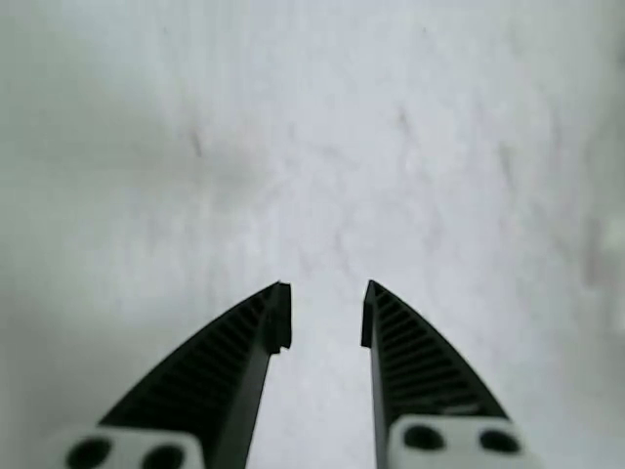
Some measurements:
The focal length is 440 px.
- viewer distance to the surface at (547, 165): 16.1 cm
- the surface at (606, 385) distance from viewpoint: 19.1 cm
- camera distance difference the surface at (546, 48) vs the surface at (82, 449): 7.6 cm
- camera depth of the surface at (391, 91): 15.4 cm
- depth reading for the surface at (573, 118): 15.5 cm
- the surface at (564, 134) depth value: 15.7 cm
